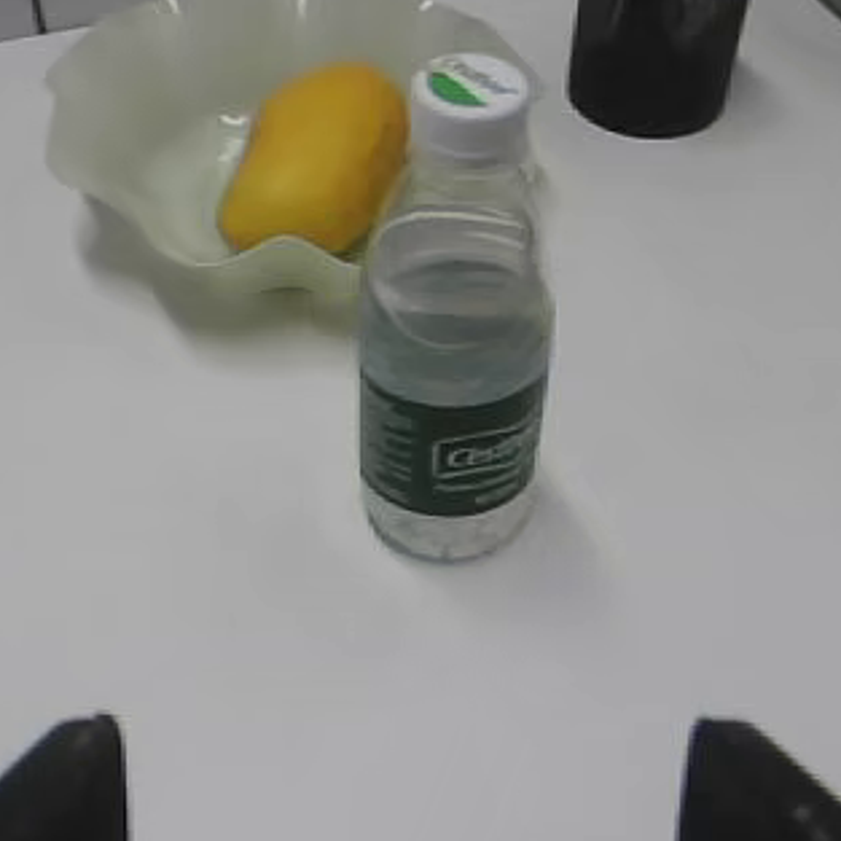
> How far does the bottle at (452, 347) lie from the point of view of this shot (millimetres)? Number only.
377
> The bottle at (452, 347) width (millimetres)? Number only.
55
